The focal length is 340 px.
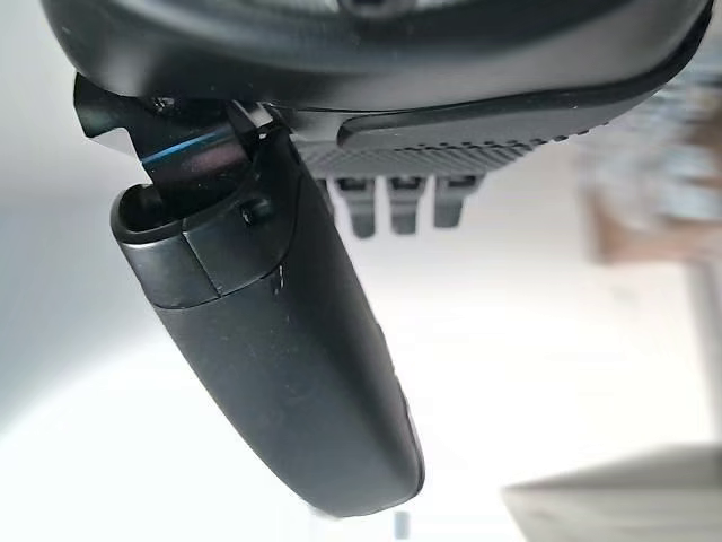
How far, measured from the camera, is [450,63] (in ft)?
0.169

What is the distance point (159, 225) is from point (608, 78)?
0.086 meters

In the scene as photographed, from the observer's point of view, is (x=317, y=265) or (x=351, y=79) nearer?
(x=351, y=79)

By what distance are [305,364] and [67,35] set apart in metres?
0.066

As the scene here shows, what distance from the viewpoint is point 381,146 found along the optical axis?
7.6 cm

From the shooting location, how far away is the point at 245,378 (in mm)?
76

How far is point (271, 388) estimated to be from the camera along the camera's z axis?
0.258 feet

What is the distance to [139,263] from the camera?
6.3 cm

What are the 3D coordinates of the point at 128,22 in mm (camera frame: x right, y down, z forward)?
(-27, -31, 40)

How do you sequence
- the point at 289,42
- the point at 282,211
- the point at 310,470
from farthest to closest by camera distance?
the point at 310,470 → the point at 282,211 → the point at 289,42

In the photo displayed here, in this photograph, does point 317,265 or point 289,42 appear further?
point 317,265

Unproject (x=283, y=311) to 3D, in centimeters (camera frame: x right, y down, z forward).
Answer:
(-1.6, 0.6, 7.0)

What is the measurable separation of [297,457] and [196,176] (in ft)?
0.244

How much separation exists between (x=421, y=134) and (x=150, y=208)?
0.055m

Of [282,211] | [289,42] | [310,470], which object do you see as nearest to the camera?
[289,42]

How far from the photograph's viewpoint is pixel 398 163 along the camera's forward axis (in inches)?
3.49

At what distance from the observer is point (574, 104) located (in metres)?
0.061

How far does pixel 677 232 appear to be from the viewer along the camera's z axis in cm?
82.5

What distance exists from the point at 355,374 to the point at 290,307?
2.6cm

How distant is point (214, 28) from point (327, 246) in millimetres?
43

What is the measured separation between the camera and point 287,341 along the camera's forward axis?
7.3cm

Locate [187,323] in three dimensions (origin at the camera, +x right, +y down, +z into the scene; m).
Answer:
(-0.034, 0.008, 0.068)

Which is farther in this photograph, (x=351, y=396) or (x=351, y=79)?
(x=351, y=396)
